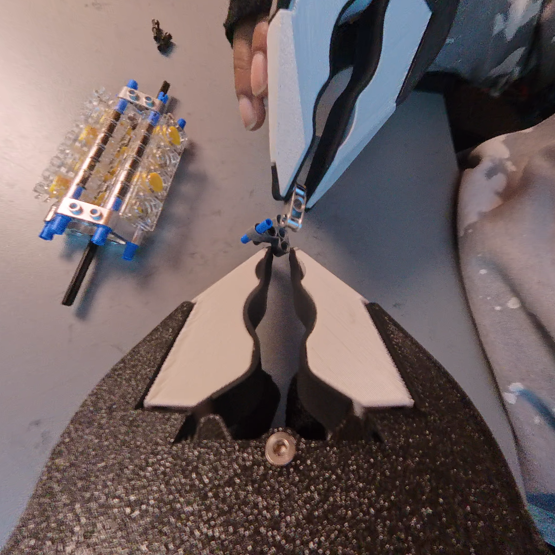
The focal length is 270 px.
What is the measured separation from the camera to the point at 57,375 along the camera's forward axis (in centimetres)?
12.1

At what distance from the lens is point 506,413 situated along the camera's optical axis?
18.7 cm

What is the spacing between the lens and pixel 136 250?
0.15 m

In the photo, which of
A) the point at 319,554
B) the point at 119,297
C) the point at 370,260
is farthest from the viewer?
the point at 370,260

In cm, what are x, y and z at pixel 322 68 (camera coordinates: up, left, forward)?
(8.3, -1.8, 10.6)

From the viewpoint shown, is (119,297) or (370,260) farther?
(370,260)

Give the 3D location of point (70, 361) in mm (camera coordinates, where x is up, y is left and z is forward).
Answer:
(-38, 94, 124)

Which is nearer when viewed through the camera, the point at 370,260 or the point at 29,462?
the point at 29,462

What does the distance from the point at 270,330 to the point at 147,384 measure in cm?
9.2

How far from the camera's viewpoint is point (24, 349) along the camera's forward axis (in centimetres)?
12.1

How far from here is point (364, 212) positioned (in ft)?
0.67

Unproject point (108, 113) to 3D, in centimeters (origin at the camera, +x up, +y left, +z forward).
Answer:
(8.4, 8.6, 14.0)

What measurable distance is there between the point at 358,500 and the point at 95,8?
29.5cm

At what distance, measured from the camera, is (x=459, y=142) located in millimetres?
362

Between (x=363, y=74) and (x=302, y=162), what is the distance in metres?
0.05

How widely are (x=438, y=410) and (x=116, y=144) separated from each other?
6.85 inches

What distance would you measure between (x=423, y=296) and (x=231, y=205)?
6.08 inches

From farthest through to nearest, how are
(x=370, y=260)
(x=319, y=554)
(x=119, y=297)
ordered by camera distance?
(x=370, y=260), (x=119, y=297), (x=319, y=554)

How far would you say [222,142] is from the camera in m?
0.18

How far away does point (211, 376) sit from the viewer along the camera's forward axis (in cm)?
7.1

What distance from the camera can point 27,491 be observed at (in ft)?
0.35

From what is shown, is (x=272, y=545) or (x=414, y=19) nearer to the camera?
(x=272, y=545)

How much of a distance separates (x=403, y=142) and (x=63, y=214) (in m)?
0.26
